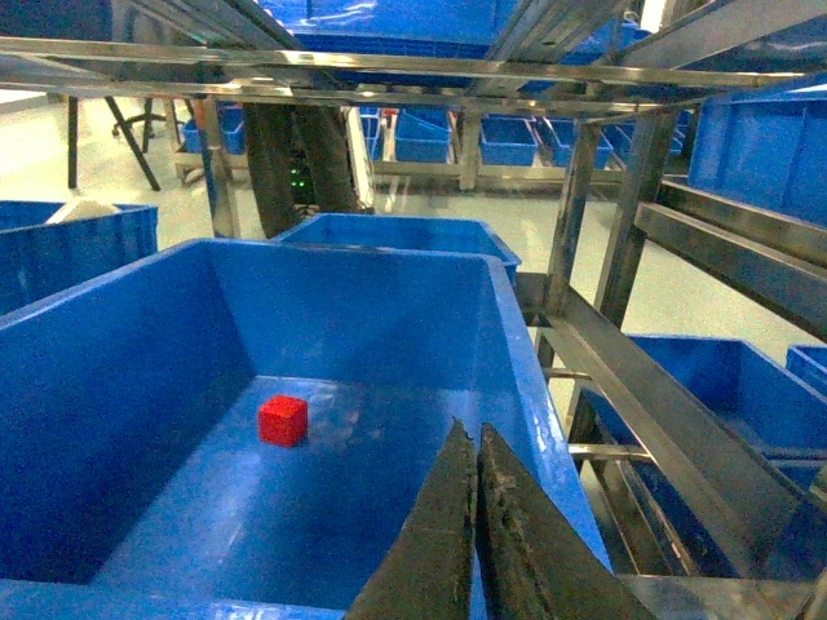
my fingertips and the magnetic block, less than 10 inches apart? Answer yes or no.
no
